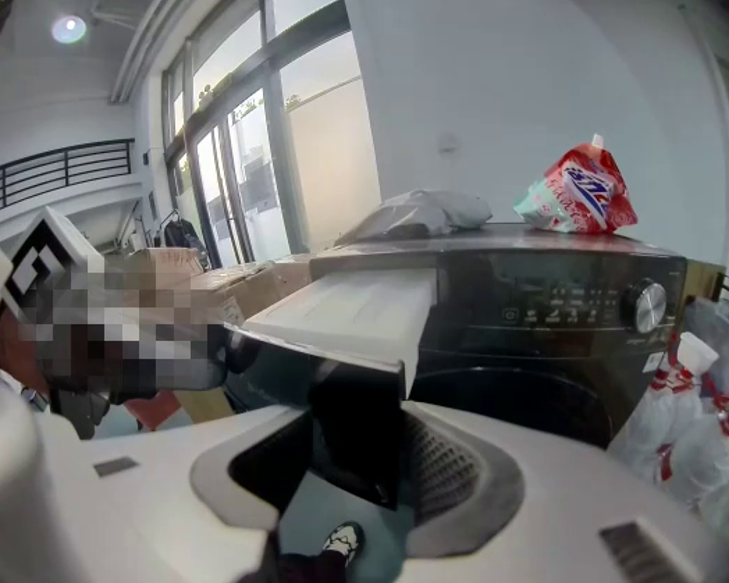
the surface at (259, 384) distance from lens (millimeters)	113
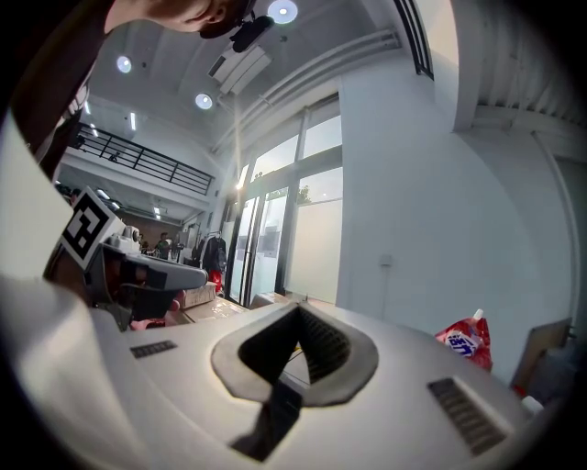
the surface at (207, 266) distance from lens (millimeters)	2315
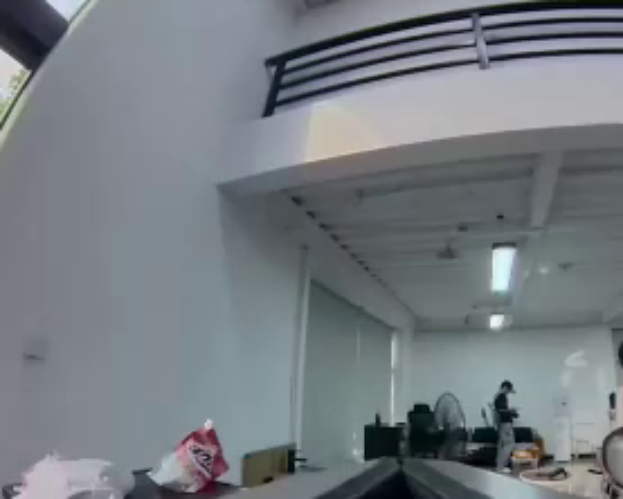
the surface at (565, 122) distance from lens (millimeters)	1285
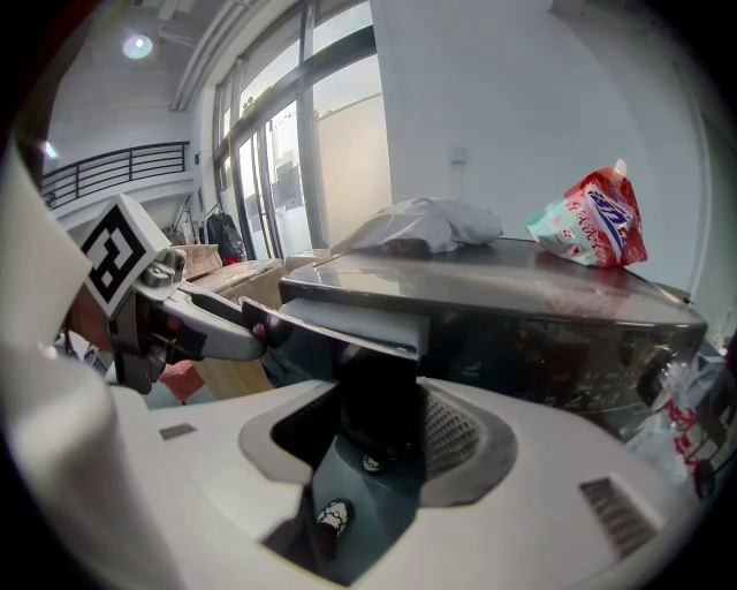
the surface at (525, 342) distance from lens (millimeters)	96
